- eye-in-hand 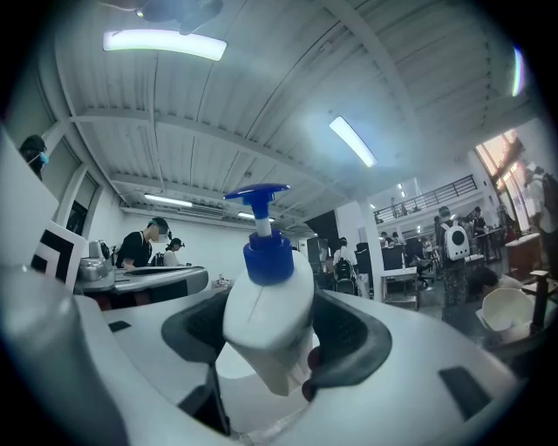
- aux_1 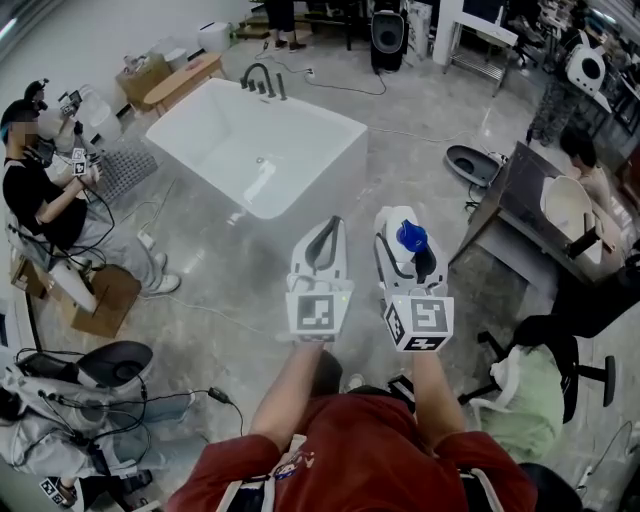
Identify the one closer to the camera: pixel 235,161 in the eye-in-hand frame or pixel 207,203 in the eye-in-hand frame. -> Pixel 235,161 in the eye-in-hand frame is in front.
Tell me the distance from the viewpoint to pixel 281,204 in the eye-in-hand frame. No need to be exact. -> It's 378 cm away.
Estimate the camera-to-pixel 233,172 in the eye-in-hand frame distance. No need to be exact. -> Pixel 233,172 in the eye-in-hand frame sits about 236 cm away.
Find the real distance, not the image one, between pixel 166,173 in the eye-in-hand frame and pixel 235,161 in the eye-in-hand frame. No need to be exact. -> Somewhere around 154 cm.
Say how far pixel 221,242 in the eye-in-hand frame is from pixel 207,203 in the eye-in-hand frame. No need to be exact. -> 142 cm or so.
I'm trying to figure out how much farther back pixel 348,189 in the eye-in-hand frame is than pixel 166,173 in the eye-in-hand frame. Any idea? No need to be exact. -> Roughly 93 cm farther from the camera.
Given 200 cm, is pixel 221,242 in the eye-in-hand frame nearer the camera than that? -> no
